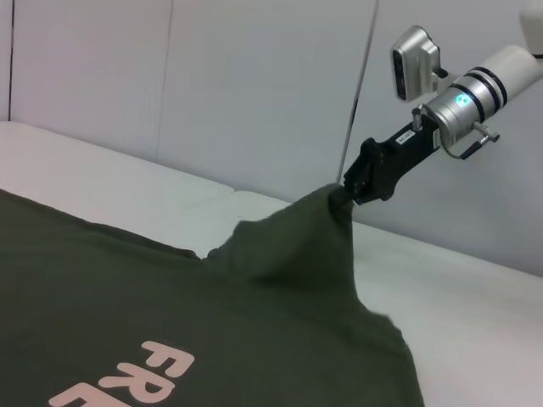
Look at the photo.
From the camera, how far is the surface at (432, 125)?
Answer:
approx. 21.3 in
From the camera, how far is the surface at (260, 143)?
Answer:
approx. 34.2 in
From the camera, how far is the surface at (137, 20)?
Answer:
approx. 35.8 in
From the camera, how far is the surface at (222, 195)?
Answer:
approx. 33.1 in
